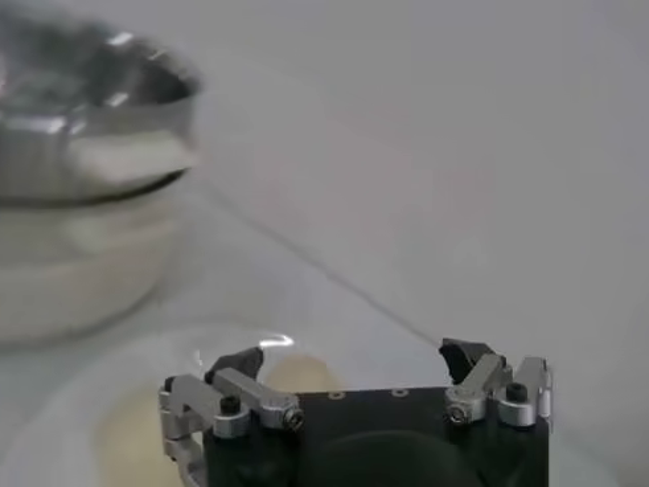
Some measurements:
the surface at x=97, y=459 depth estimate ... 31cm.
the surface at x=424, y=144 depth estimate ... 51cm.
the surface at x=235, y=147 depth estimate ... 65cm.
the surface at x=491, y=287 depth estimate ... 52cm.
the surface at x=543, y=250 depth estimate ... 48cm.
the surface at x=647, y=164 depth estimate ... 41cm.
